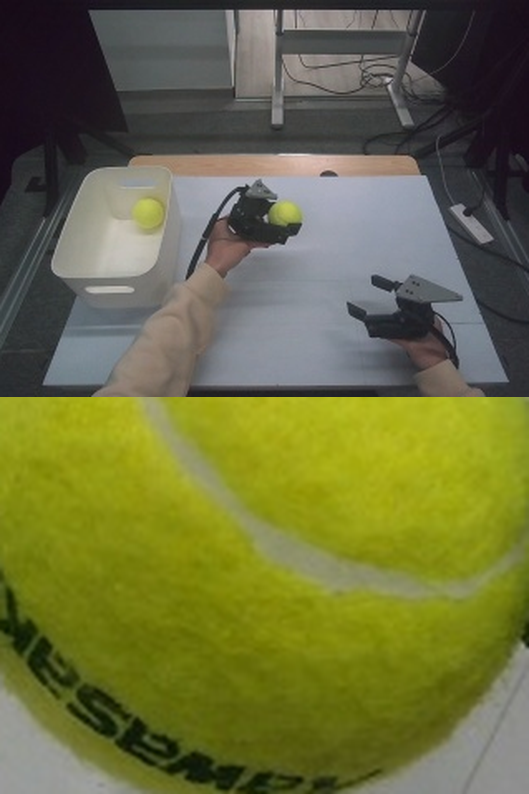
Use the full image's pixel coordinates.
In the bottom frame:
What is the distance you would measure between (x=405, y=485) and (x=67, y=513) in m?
0.032

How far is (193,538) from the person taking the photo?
6.9 cm

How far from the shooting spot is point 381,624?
73 millimetres

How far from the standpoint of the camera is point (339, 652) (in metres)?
0.073

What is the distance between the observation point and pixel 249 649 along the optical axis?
0.072m

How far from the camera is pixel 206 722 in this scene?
0.253 ft

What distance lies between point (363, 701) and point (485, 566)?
1.8 centimetres

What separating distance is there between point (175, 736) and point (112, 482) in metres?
0.027

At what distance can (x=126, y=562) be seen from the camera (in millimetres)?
71

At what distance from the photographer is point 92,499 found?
0.232 ft

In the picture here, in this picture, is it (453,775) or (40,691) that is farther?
(453,775)

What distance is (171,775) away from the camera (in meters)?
0.083

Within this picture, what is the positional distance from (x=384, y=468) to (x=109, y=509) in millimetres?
26

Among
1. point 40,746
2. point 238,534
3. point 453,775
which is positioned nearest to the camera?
point 238,534

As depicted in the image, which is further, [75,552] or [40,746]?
[40,746]

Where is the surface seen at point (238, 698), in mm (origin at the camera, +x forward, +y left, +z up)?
(75, 3, -10)

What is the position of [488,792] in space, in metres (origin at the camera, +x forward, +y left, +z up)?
(0.218, -0.060, -0.052)

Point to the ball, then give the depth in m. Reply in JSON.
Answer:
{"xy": [249, 507], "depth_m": 0.069}
